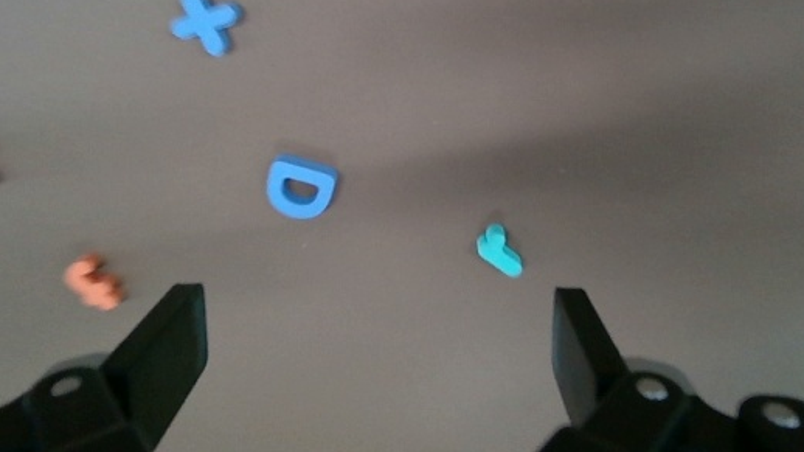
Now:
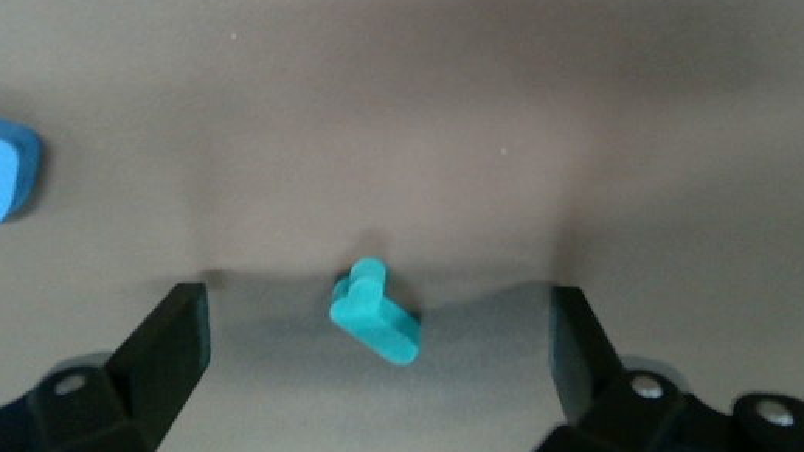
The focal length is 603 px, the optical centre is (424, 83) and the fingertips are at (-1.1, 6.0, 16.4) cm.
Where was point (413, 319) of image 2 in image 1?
[520, 253]
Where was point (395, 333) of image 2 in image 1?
[510, 260]
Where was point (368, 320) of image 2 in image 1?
[497, 255]
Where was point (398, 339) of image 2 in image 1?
[512, 263]
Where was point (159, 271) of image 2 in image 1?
[394, 232]
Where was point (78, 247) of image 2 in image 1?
[354, 223]
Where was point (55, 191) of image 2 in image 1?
[345, 195]
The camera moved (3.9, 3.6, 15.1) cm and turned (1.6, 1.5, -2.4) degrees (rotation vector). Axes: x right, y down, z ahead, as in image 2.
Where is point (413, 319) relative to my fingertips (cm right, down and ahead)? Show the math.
Match in image 1: (520, 253)
Lens distortion: small
Corrected for the turn = (520, 253) rotated by (-1.6, -1.5, 2.4) degrees = (497, 274)
Disparity in x = 497 - 413 = 84 px
Pixels from centre = 497 - 424 = 73 px
Depth = (focal length * move right - pixels from centre * move ahead) / disparity = (603 * 3.9 - 73 * 15.1) / 84 = (2351.7 - 1102.3) / 84 = 1249.4 / 84 = 14.9 cm
Right of the camera = (x - centre x) * depth / focal length = (413 - 424) * 14.9 / 603 = -0.3 cm
Down from the camera = (y - centre y) * depth / focal length = (319 - 83) * 14.9 / 603 = 5.8 cm
From the fingertips = (right, down, depth) - fingertips = (-0.3, 5.8, 14.9) - (-1.1, 6.0, 16.4) = (0.8, -0.2, -1.5) cm
If I closed now, would that point be between the fingertips? yes
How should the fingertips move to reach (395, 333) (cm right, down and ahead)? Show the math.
Match in image 1: (510, 260)
Lens distortion: small
Corrected for the turn = (510, 260) rotated by (-1.6, -1.5, 2.4) degrees = (487, 281)
Disparity in x = 487 - 395 = 92 px
Pixels from centre = 487 - 424 = 63 px
Depth = (focal length * move right - pixels from centre * move ahead) / disparity = (603 * 3.9 - 63 * 15.1) / 92 = (2351.7 - 951.3) / 92 = 1400.4 / 92 = 15.2 cm
Right of the camera = (x - centre x) * depth / focal length = (395 - 424) * 15.2 / 603 = -0.7 cm
Down from the camera = (y - centre y) * depth / focal length = (333 - 83) * 15.2 / 603 = 6.3 cm
From the fingertips = (right, down, depth) - fingertips = (-0.7, 6.3, 15.2) - (-1.1, 6.0, 16.4) = (0.4, 0.3, -1.2) cm
If I closed now, would that point be between the fingertips? yes
